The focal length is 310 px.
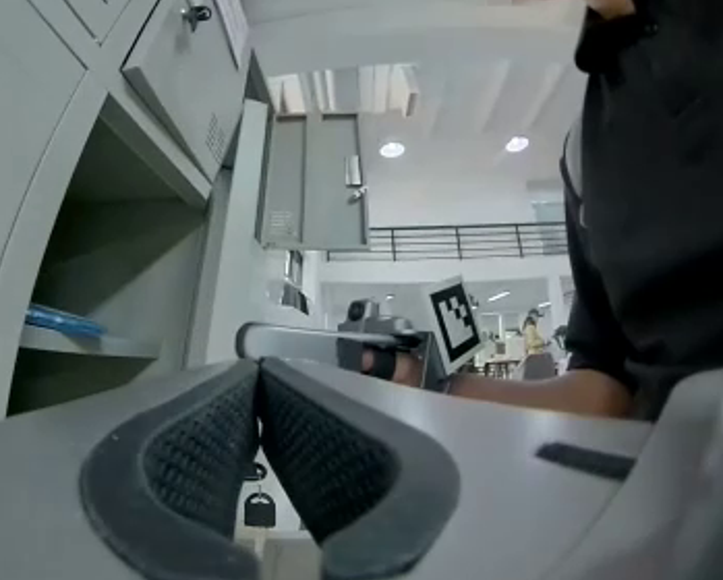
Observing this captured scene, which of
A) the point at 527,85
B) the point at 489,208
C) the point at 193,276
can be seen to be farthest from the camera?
the point at 489,208

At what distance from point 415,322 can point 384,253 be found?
6371 millimetres

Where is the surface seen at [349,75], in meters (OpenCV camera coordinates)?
(-0.011, -3.080, 3.940)

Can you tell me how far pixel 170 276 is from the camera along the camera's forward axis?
414 millimetres

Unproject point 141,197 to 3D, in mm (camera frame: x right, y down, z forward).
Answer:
(-344, -137, 397)

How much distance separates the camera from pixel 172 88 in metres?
0.252

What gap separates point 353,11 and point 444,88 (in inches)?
139.47

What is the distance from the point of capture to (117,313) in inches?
15.60

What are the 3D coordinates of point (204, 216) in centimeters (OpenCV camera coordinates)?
(-23.7, -10.8, 42.5)

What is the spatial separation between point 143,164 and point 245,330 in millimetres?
282

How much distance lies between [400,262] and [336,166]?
583.6cm

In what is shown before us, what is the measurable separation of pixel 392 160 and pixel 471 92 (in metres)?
2.054

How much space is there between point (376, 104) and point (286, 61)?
3669 mm

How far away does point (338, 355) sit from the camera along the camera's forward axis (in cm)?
20.6

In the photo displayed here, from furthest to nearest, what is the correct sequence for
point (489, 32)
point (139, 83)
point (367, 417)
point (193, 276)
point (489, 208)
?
1. point (489, 208)
2. point (489, 32)
3. point (193, 276)
4. point (139, 83)
5. point (367, 417)

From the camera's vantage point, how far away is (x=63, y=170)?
14.4cm

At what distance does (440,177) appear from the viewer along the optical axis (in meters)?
6.264

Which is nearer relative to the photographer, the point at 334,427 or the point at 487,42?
the point at 334,427

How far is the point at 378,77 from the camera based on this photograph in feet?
13.230

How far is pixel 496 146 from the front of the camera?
221.87 inches

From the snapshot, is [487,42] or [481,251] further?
[481,251]

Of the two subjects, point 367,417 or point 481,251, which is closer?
point 367,417

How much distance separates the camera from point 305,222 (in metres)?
0.744
